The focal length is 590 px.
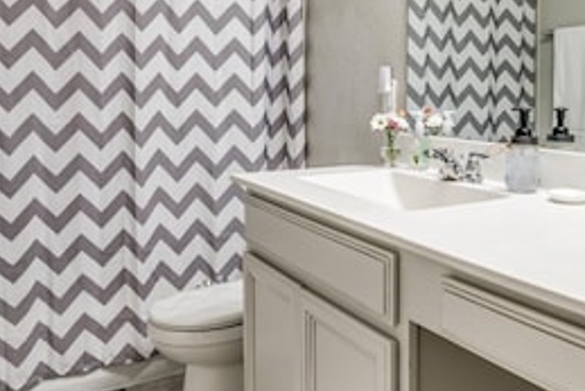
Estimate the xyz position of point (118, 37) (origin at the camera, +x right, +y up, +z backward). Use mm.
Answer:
(-631, 603, -2292)

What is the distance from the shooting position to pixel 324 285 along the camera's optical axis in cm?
136

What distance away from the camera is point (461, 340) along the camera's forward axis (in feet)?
3.12

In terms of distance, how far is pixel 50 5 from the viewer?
2202mm

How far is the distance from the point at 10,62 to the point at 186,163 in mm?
689

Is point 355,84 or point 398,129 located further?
point 355,84

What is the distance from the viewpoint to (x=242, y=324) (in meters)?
2.05

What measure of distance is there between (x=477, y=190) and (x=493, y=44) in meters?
0.46

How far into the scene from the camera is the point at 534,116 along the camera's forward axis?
148 cm

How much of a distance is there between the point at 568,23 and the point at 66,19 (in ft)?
5.71

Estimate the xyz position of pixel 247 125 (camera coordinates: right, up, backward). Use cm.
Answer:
(-17, 30, -250)

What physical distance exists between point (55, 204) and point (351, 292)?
1.44m

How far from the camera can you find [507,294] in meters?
0.86

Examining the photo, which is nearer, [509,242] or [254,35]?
[509,242]

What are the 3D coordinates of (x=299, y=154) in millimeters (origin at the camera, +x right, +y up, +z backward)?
(42, 184, -2564)

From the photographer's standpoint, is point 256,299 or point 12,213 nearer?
point 256,299

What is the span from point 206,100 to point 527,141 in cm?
139

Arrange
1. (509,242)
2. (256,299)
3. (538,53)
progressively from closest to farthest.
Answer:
(509,242) < (538,53) < (256,299)

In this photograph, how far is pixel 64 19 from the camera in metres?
2.23

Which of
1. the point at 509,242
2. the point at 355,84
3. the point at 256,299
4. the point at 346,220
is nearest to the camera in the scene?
the point at 509,242

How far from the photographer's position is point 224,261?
8.41ft

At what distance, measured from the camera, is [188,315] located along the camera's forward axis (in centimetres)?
209

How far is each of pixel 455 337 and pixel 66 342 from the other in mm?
1784
